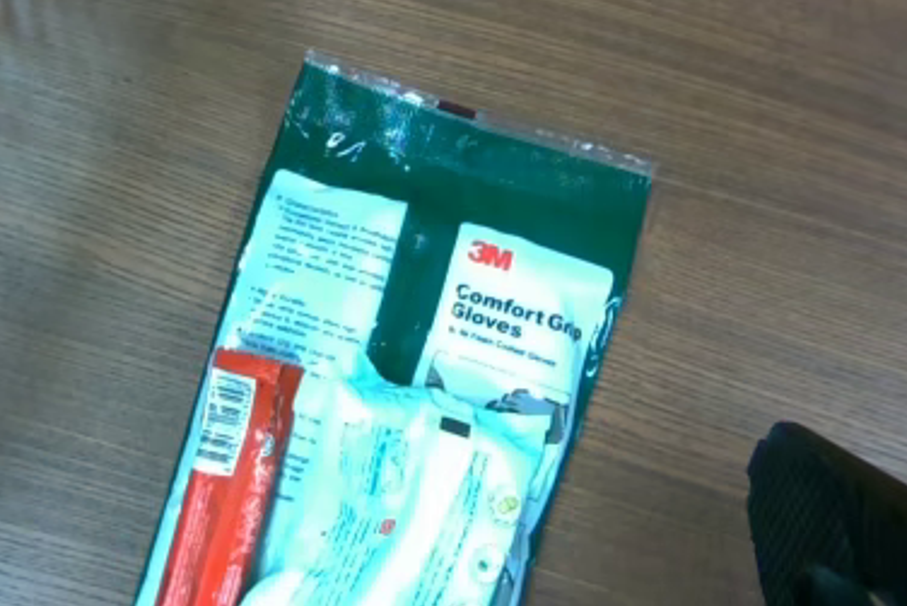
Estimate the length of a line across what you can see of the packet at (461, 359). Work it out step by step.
Physical span ≈ 13.4 cm
Edges: (232, 284), (587, 401)
Span in the image = √((587 − 232)² + (401 − 284)²) = 374 px
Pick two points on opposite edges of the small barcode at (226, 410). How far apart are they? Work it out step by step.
Physical span ≈ 3.2 cm
Edges: (214, 474), (234, 375)
Span in the image = √((234 − 214)² + (474 − 375)²) = 101 px
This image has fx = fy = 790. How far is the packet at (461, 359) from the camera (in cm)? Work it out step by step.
Distance from the camera = focal length × physical span / span in the image = 790 × 13.4 / 374 = 28.3 cm
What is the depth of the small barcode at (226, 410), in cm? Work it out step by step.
Distance from the camera = focal length × physical span / span in the image = 790 × 3.2 / 101 = 25.0 cm
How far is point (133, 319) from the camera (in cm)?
28.9
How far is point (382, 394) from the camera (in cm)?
26.0
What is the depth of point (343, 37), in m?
0.310
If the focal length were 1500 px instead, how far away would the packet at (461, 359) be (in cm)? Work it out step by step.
Distance from the camera = focal length × physical span / span in the image = 1500 × 13.4 / 374 = 53.7 cm
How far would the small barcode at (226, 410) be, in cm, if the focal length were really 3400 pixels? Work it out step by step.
Distance from the camera = focal length × physical span / span in the image = 3400 × 3.2 / 101 = 107.7 cm
